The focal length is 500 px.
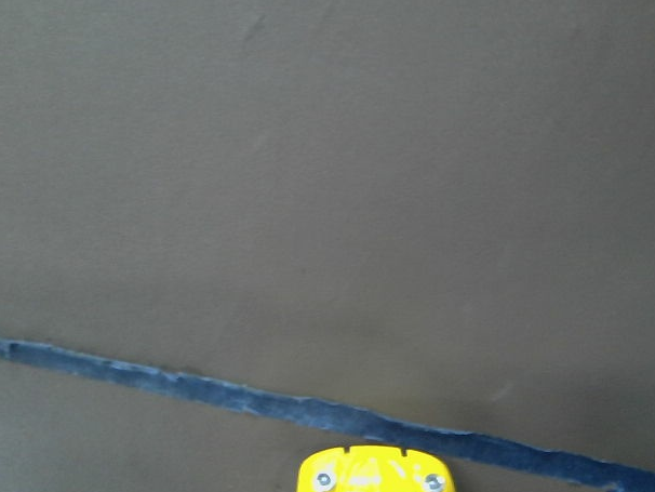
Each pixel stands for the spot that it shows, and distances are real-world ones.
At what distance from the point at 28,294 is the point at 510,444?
15.8cm

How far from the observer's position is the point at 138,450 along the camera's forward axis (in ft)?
0.518

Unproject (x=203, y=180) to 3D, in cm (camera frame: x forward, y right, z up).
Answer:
(14.8, -3.6, 1.9)

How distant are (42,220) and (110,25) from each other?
5.9 centimetres

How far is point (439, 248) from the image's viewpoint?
6.04 inches

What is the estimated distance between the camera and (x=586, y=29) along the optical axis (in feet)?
0.482

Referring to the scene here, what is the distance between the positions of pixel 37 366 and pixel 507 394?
14.7 centimetres

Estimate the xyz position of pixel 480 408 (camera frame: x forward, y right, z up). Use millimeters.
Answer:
(160, 49, -52)

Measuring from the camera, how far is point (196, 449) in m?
0.159

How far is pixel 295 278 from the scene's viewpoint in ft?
0.502

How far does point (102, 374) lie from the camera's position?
0.154 meters

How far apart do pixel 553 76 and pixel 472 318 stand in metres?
0.076

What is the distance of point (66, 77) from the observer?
5.64 inches

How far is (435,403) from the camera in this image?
160mm

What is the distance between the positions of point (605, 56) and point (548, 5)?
23 millimetres

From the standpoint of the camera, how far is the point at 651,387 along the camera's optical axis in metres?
0.162

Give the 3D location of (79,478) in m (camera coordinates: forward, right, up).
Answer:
(0.158, -0.079, -0.074)

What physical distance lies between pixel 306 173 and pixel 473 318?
0.224 ft
